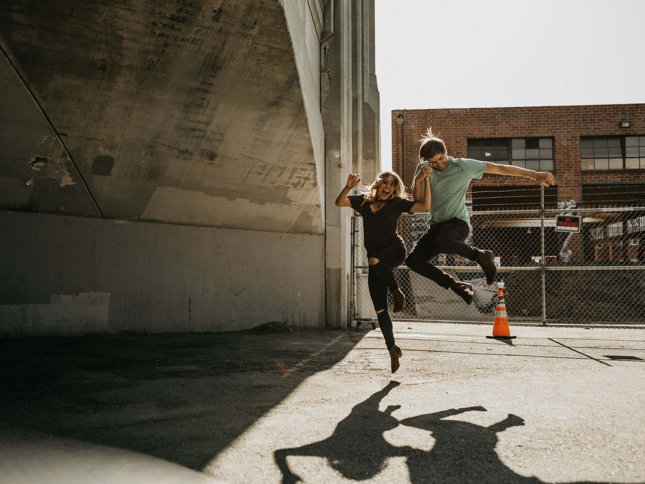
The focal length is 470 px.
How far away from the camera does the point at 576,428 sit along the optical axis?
283cm

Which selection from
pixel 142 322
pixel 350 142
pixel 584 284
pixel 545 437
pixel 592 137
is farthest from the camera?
pixel 592 137

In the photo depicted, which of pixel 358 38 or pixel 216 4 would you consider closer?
pixel 216 4

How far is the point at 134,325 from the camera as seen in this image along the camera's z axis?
23.7 ft

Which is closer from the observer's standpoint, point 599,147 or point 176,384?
point 176,384

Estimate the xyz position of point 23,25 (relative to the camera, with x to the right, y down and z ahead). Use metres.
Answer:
(-3.04, -2.20, 4.73)

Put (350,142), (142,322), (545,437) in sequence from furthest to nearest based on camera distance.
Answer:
(350,142)
(142,322)
(545,437)

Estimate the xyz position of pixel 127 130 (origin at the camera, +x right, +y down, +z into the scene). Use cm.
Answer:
(-254, -145, 609)

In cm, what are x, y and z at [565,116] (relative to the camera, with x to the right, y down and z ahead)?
(1217, -632, 2401)

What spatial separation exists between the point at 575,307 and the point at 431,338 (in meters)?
8.03

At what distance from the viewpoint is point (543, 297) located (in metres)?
8.43

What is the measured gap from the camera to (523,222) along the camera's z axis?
872 inches

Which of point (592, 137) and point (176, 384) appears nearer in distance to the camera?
point (176, 384)

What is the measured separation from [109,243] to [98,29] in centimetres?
327

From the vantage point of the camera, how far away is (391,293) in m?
4.57

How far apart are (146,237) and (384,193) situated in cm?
440

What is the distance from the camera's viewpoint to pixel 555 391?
390 centimetres

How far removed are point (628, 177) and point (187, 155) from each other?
24870 mm

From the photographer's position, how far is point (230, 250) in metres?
8.10

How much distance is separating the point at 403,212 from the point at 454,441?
2.43 m

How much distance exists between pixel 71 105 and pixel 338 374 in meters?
4.43

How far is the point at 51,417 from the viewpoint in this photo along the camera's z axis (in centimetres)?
290

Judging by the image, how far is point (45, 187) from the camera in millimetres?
6385
